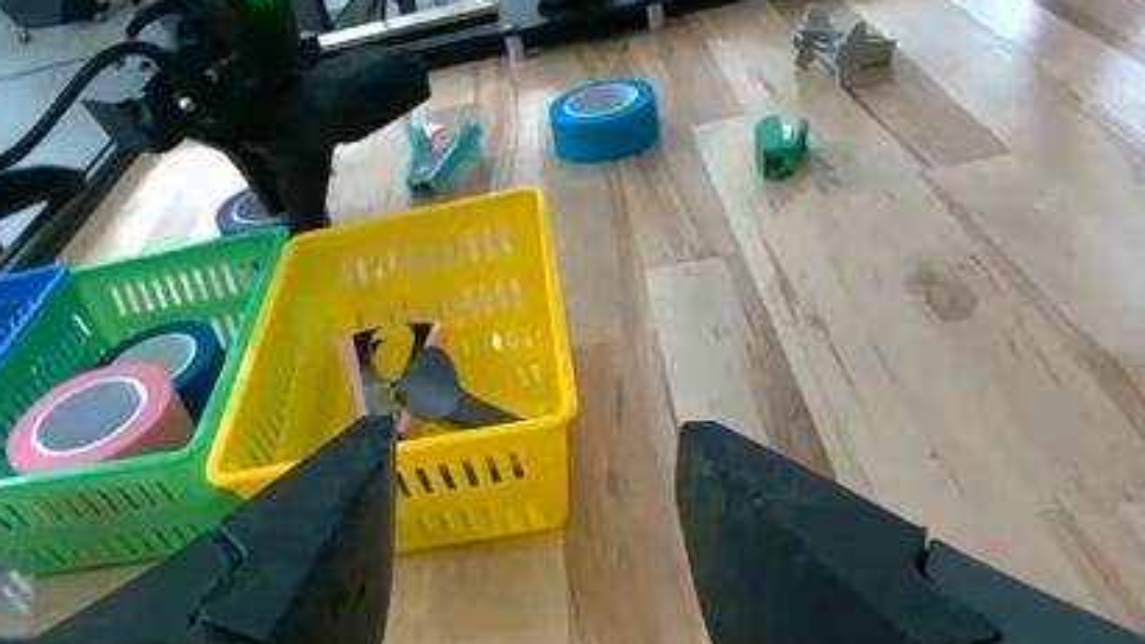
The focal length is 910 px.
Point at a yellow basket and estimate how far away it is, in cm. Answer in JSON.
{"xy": [511, 299], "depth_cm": 38.9}
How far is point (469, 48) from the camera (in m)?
0.723
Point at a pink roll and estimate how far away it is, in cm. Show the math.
Location: (98, 416)
Edges: (12, 431), (179, 399)
Size in pixels = √((179 - 12)² + (431 - 399)²) = 170 px
Real size ≈ 6.3 cm
Depth = focal length · real size / size in pixels = 910 · 6.3 / 170 = 33.7 cm
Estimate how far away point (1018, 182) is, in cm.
39.9
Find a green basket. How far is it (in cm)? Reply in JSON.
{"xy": [190, 288], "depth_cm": 42.1}
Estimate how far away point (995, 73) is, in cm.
49.1
